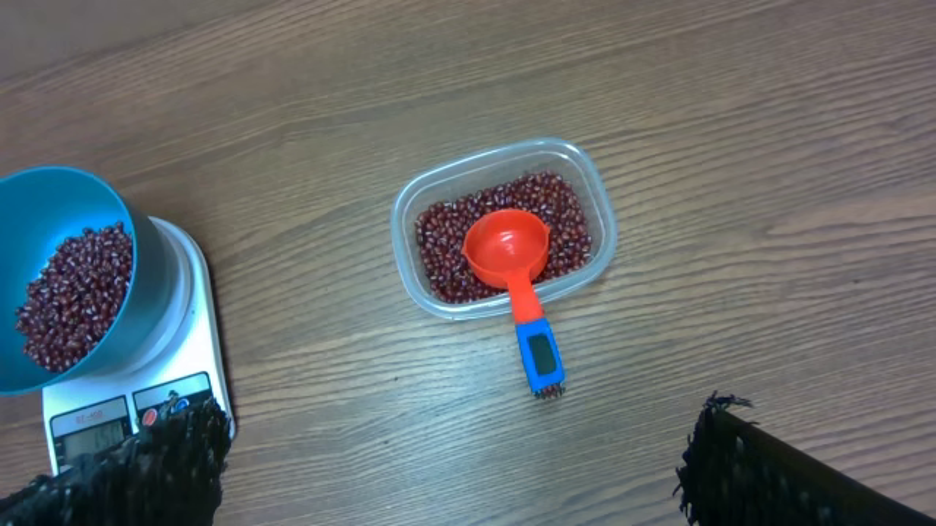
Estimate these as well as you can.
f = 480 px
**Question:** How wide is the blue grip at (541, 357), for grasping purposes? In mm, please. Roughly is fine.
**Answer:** Around 23 millimetres

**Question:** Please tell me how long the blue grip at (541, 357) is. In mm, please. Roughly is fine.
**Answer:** Around 41 millimetres

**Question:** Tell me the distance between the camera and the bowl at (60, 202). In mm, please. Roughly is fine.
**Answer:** Around 390 millimetres

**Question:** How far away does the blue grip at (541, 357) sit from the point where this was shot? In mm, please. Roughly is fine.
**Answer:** Around 296 millimetres

